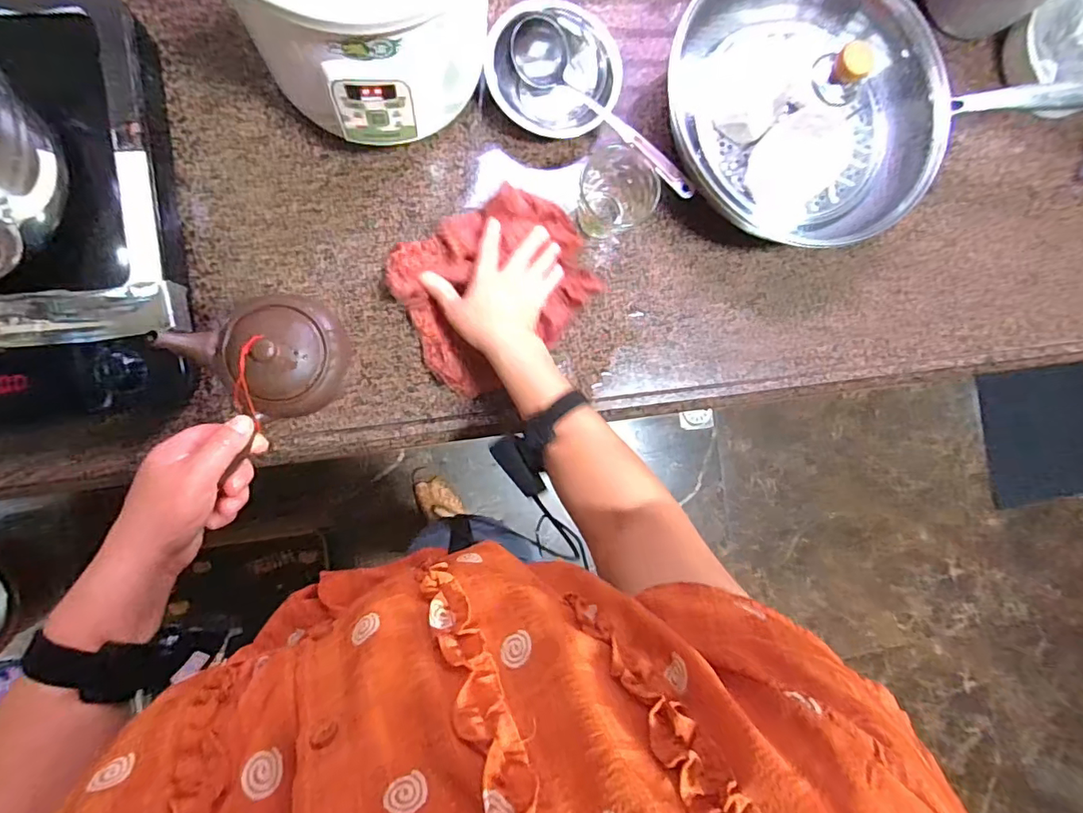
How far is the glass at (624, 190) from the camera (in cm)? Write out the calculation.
Opposite edges: (615, 142), (615, 237)
True span ≈ 11.0 cm
Apparent span = 237 - 142 = 95 px
Focal length ≈ 520 px
Depth = focal length * true span / apparent span = 520 * 11.0 / 95 = 60.2 cm
